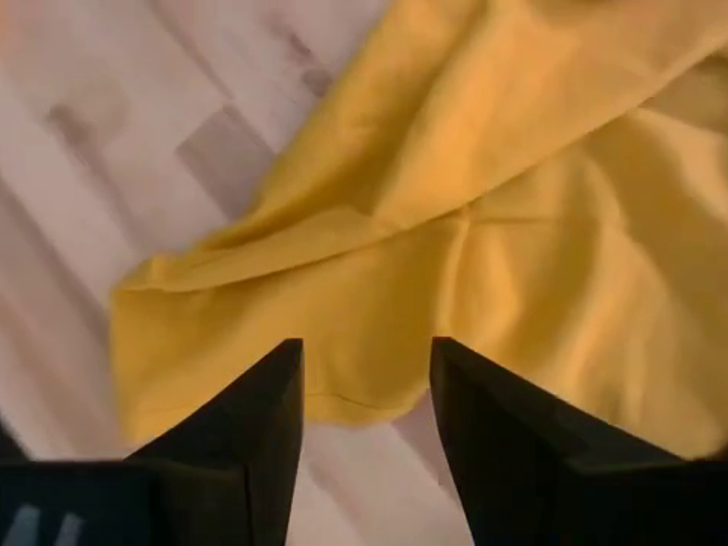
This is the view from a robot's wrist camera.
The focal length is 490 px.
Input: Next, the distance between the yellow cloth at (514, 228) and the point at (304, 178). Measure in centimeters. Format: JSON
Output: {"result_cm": 10.5}
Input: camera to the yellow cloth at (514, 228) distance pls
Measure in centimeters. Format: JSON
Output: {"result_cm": 24.6}
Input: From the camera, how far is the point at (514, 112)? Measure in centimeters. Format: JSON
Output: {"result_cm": 22.8}
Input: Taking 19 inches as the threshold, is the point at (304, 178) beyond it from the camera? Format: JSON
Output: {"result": false}
